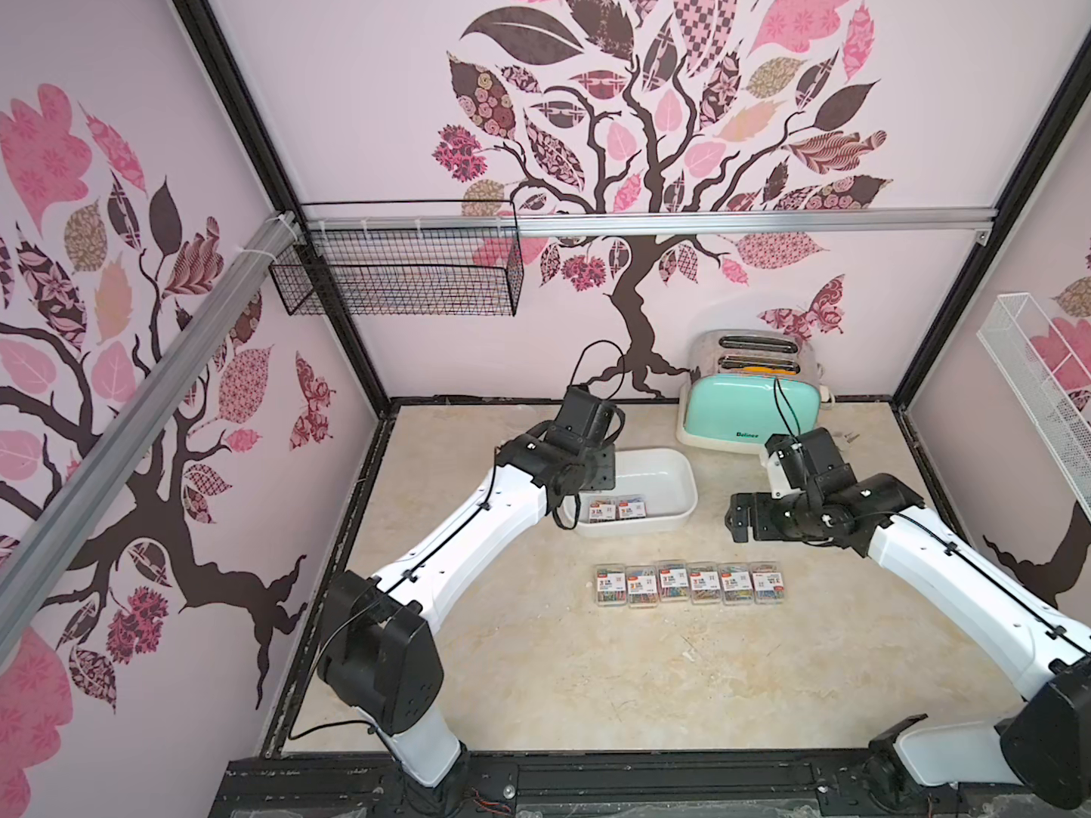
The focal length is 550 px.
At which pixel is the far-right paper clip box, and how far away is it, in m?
(672, 577), 0.933 m
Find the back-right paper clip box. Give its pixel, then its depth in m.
(706, 578), 0.933 m
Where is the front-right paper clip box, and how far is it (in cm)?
(768, 588), 92.8 cm
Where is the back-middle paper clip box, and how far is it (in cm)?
(737, 578), 93.0 cm
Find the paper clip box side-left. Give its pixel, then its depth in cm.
(643, 581), 93.0 cm
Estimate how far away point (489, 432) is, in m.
1.185
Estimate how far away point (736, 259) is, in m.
1.027
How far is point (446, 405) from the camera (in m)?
1.243
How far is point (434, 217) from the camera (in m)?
0.944
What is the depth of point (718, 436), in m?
1.124
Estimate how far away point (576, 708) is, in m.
0.830
